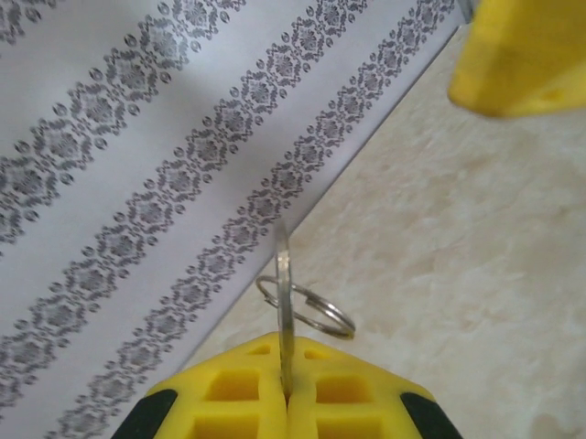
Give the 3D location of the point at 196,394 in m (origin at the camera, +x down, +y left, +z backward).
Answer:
(0.031, 0.016, -0.064)

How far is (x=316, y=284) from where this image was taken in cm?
51.3

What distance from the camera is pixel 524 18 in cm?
8.0

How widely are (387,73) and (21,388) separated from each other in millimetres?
751

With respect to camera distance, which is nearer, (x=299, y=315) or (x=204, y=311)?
(x=299, y=315)

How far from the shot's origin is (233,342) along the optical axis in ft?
1.780

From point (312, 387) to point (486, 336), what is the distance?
0.335 metres

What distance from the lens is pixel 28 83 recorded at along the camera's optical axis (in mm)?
401

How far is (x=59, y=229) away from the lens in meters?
0.451

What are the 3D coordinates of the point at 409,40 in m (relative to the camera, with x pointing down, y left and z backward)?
(-0.338, -0.228, -0.663)

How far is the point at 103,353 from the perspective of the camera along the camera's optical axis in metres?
0.515

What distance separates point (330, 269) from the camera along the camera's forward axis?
51.5 cm

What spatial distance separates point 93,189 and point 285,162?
0.934ft

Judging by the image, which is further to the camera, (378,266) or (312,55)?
(312,55)

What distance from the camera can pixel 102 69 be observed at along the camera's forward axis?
433 millimetres

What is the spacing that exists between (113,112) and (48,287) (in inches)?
9.49

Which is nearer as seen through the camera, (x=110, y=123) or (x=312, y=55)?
(x=110, y=123)
